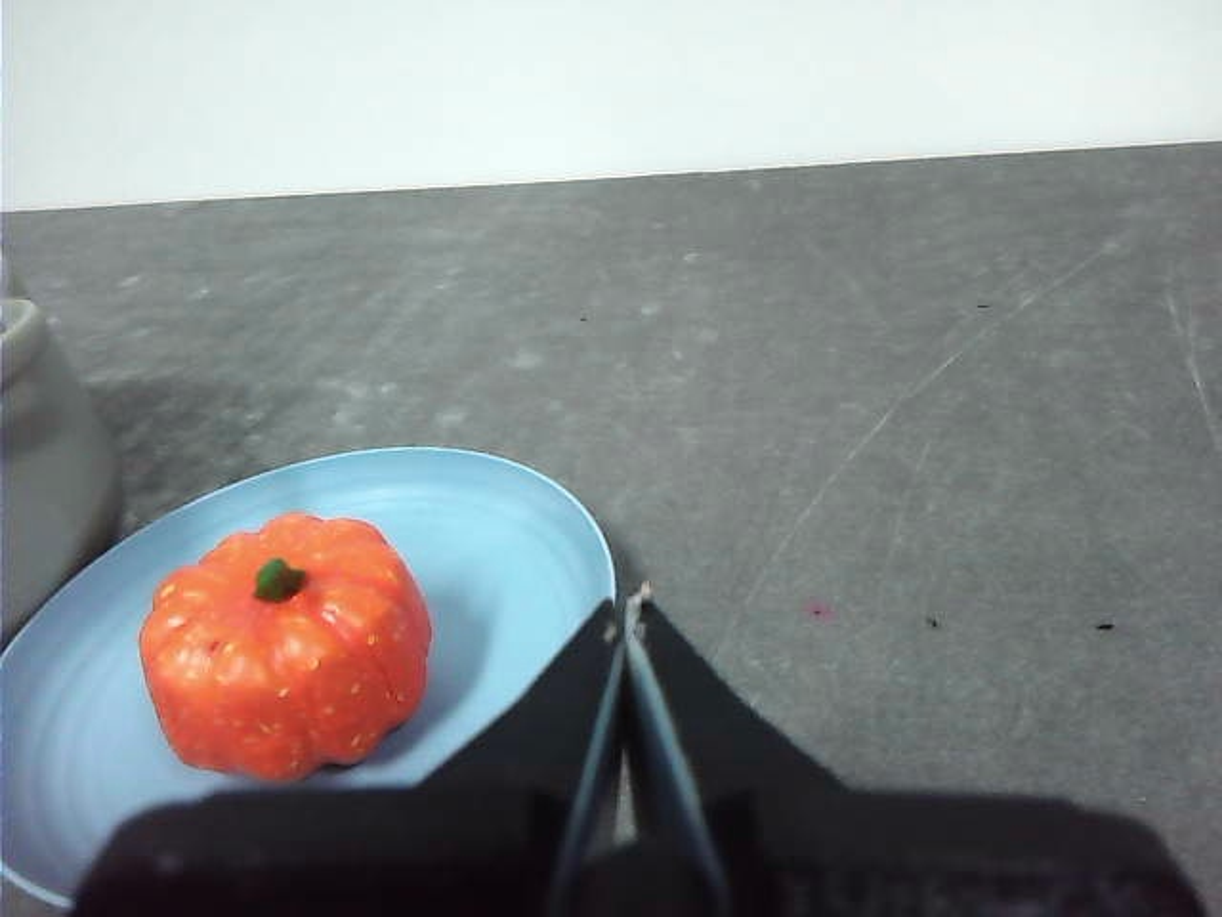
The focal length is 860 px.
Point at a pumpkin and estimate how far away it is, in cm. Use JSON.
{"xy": [281, 644], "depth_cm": 22.9}
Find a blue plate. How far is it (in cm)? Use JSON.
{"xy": [506, 554], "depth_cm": 32.8}
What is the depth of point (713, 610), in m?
0.301
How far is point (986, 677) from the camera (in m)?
0.265
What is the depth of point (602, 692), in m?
0.098
